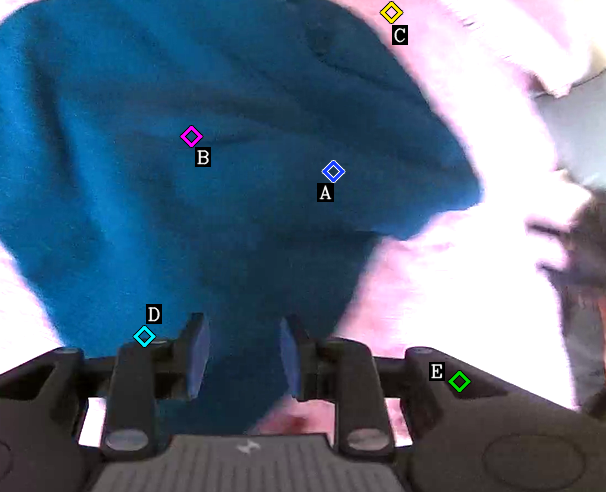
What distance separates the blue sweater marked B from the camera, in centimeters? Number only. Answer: 33.5
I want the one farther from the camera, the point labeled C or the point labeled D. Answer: point labeled C
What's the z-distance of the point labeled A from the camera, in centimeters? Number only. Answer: 39.3
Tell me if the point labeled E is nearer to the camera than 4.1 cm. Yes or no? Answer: No
